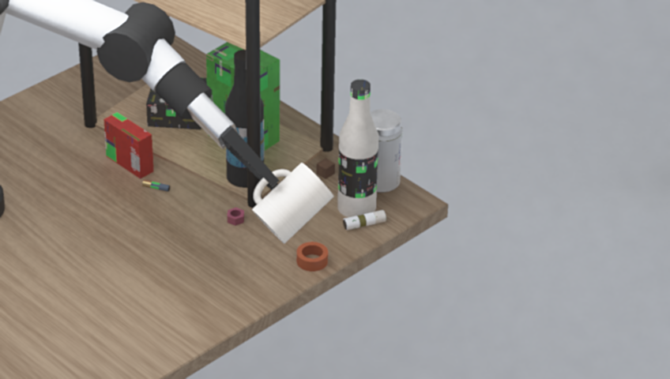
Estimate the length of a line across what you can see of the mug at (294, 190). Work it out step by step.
Actual size: about 9.7 cm
Opposite edges: (262, 221), (313, 173)
Size in pixels = sqrt((313 - 262)^2 + (221 - 173)^2) = 70 px
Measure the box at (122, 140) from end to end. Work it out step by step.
Actual size: about 9.5 cm
Opposite edges: (104, 128), (152, 161)
Size in pixels = sqrt((152 - 104)^2 + (161 - 128)^2) = 58 px
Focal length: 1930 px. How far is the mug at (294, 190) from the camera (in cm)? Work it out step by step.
Distance from the camera = focal length * actual size / size in pixels = 1930 * 9.7 / 70 = 267.4 cm
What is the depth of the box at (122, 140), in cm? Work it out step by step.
Distance from the camera = focal length * actual size / size in pixels = 1930 * 9.5 / 58 = 316.1 cm
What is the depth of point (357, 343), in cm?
406.2
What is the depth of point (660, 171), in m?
4.56
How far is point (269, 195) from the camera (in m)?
2.70
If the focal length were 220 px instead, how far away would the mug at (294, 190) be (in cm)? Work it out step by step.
Distance from the camera = focal length * actual size / size in pixels = 220 * 9.7 / 70 = 30.5 cm
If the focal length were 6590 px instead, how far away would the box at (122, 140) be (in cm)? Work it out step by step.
Distance from the camera = focal length * actual size / size in pixels = 6590 * 9.5 / 58 = 1079.4 cm
